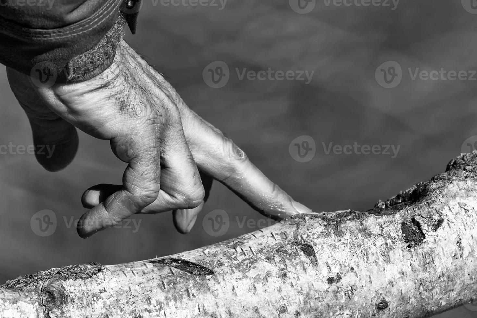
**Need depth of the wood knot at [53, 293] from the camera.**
46.9 centimeters.

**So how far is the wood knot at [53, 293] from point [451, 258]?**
26.4 centimeters.

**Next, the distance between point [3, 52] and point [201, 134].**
21.0 centimeters.

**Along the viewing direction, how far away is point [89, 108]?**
57.4 centimeters.

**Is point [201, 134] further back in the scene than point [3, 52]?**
Yes.

